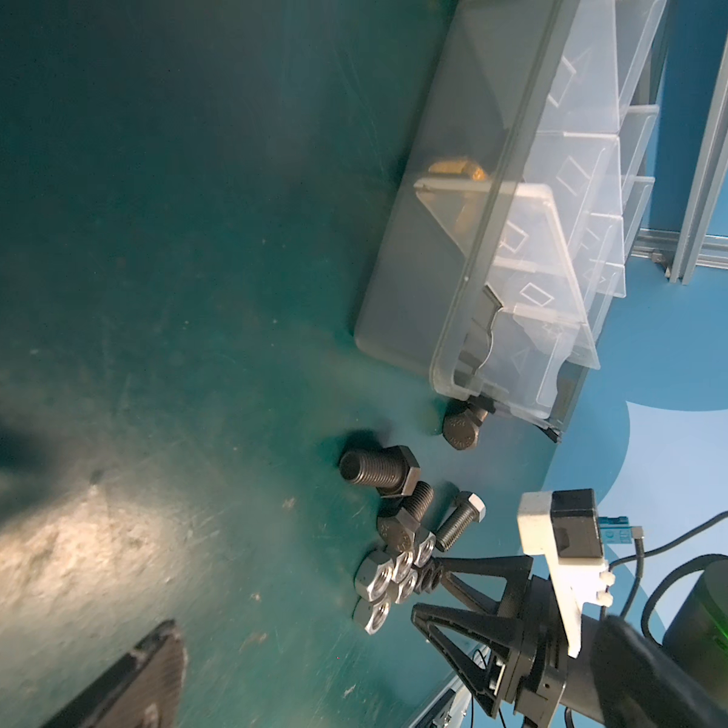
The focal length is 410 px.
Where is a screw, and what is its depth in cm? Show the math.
Location: (468, 511)
Opposite edges: (443, 551), (476, 495)
Size in pixels = sqrt((476 - 443)^2 + (551 - 495)^2) = 65 px
Actual size: about 4.9 cm
Distance = focal length * actual size / size in pixels = 410 * 4.9 / 65 = 30.9 cm
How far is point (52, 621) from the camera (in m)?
0.11
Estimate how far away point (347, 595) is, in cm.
23.7
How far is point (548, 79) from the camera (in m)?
0.13
